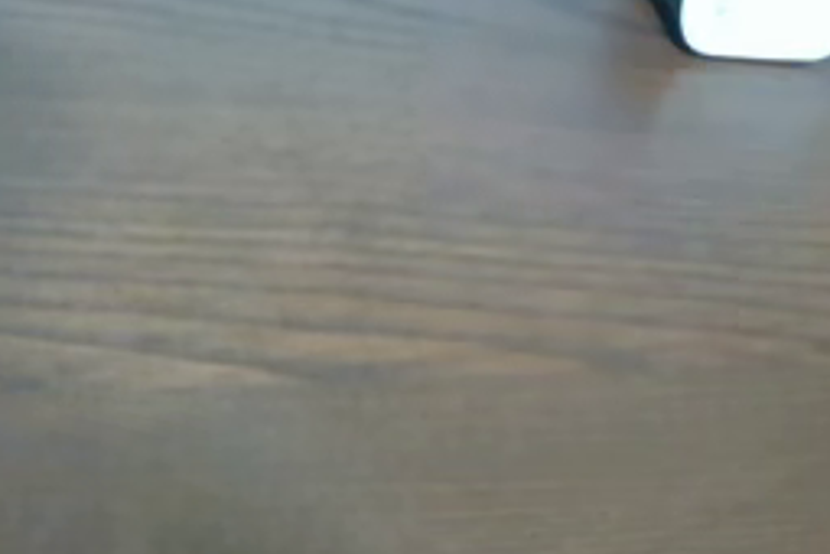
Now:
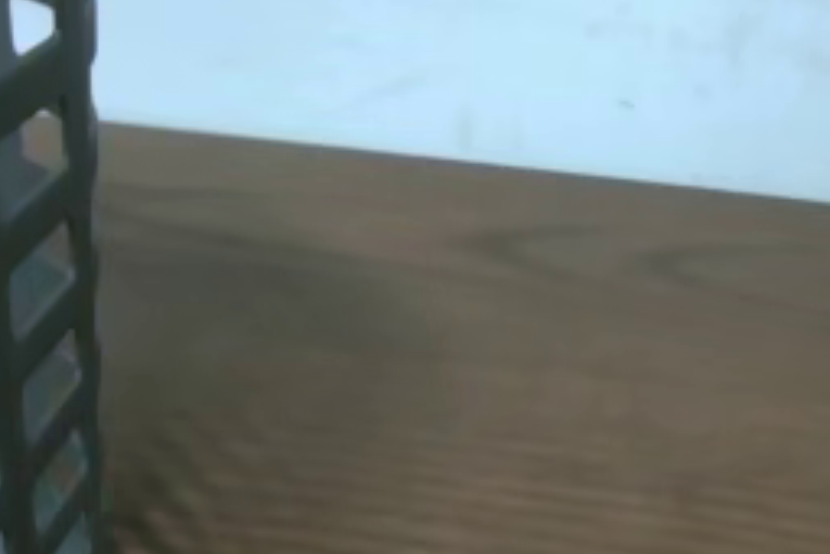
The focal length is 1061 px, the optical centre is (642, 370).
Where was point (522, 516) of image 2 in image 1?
[163, 264]
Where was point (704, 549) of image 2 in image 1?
[378, 282]
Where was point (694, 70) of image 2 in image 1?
out of view
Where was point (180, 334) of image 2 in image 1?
out of view
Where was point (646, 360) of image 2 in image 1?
[306, 85]
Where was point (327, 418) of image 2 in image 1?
out of view
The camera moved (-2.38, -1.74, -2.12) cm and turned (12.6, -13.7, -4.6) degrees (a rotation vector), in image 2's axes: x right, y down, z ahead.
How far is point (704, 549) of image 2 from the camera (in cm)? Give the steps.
Same point in image 1: (378, 282)
Lens distortion: small
Without the rotation = (378, 282) rotated by (-12.6, 13.7, 4.6) degrees = (635, 506)
Shift in x = 635 − 704 = -69 px
Pixels from centre = 635 − 642 = -7 px
Depth = (focal length × move right − pixels from centre × move ahead) / shift = (1061 × (-2.38) − (-7) × (-2.12)) / (-69) = (-2525.18 − 14.84) / (-69) = -2540.02 / (-69) = 36.8 cm
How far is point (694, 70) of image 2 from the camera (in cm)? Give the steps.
Same point in image 1: out of view, so can't triangulate
Depth ≈ 58.7 cm
